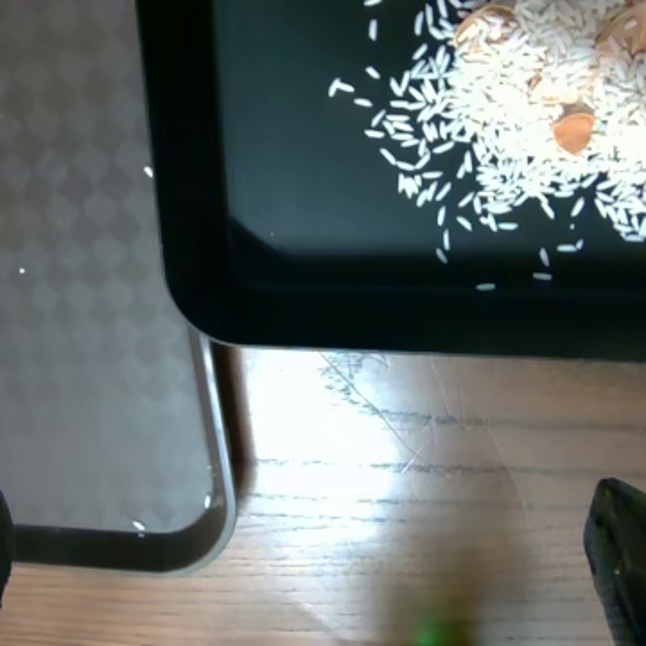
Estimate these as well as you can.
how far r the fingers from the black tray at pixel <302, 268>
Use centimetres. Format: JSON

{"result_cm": 14.1}

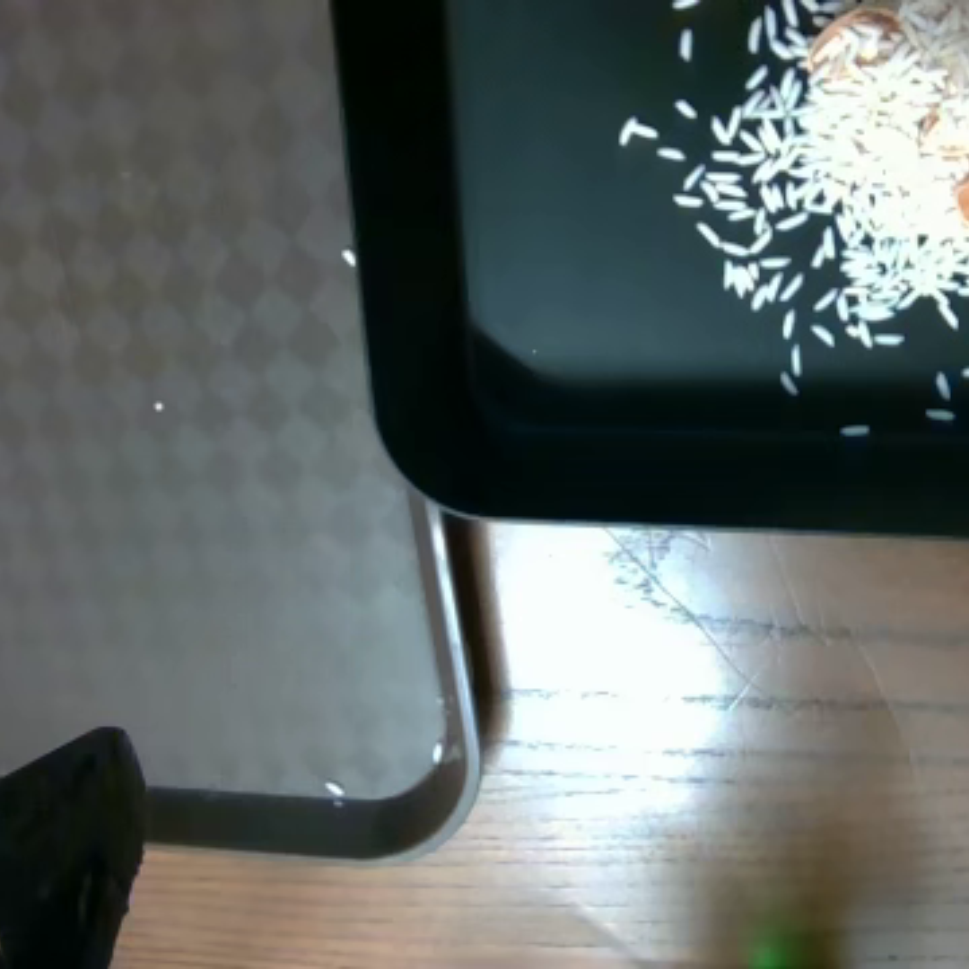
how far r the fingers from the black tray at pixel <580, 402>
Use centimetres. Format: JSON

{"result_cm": 14.1}

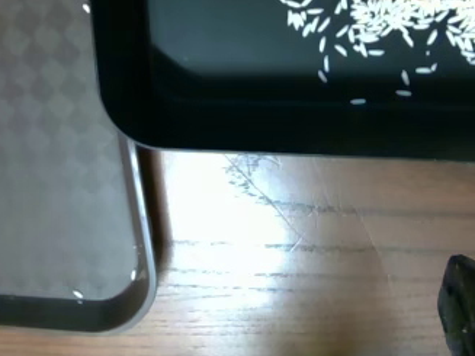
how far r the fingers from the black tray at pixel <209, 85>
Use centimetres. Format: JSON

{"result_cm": 14.1}

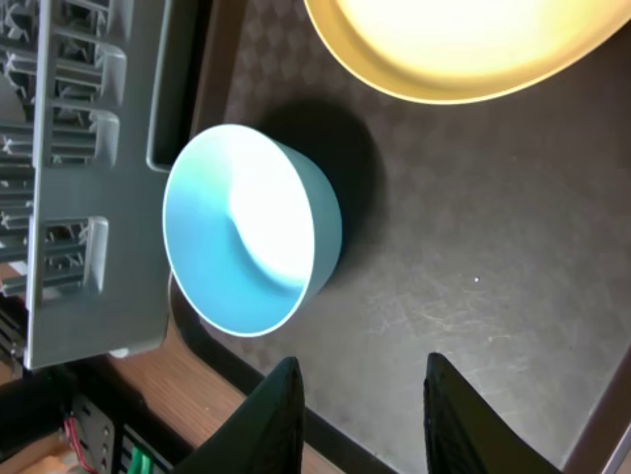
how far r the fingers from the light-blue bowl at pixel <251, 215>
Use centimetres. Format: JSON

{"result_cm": 21.4}

